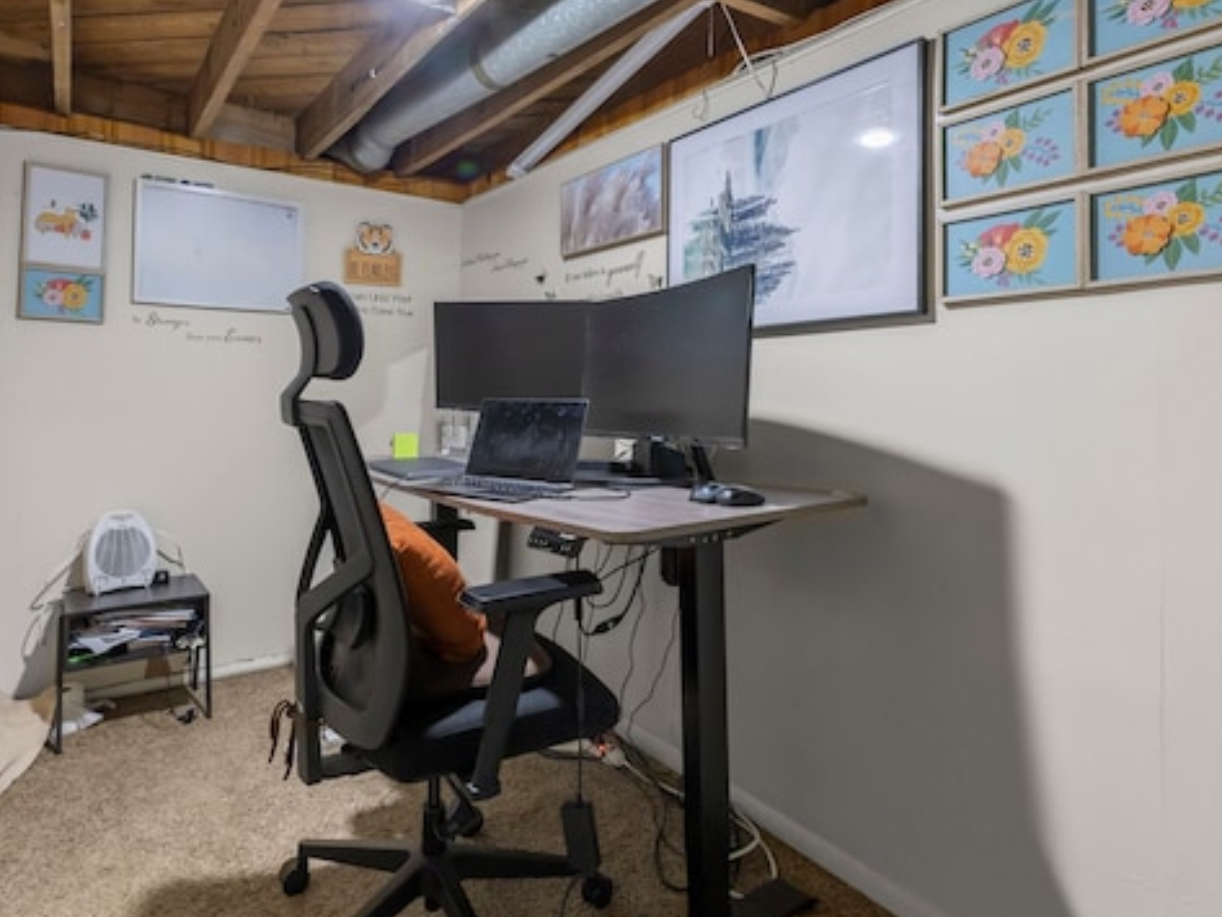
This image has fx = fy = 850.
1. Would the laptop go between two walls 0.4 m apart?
Yes
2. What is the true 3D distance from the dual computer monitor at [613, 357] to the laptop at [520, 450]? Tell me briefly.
About 0.41 m, straight-line.
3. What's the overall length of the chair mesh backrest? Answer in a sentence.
I'd put the chair mesh backrest at 0.91 m.
